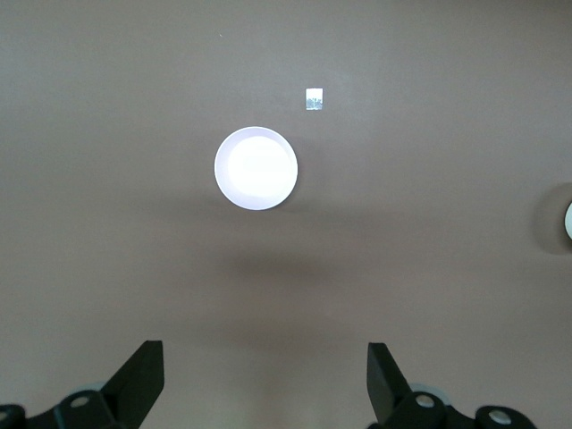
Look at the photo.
1. Give me the range from the camera to pixel column 281, row 379. Answer in cm. Tell me briefly.
It's about 63.8 cm away.
2. How far is the white bowl at column 256, row 168 from me, looking through this camera in cm? Tell me briefly.
Roughly 54.7 cm.
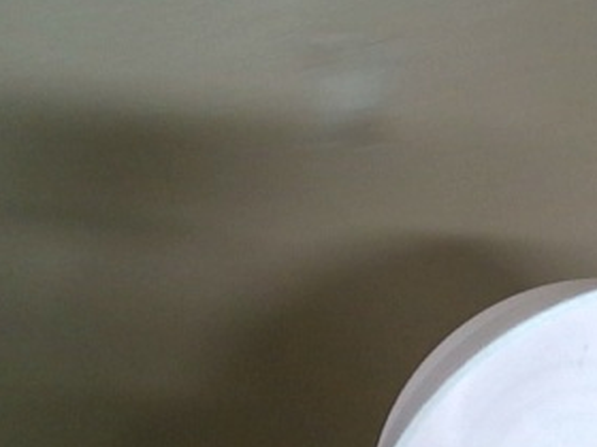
3. Give me the range from the camera to pixel column 244, row 177. Answer in cm. Tell me briefly.
It's about 23.7 cm away.
4. How far is pixel column 13, row 254 from me, looking through this camera in cm? Tell me briefly.
Roughly 23.3 cm.
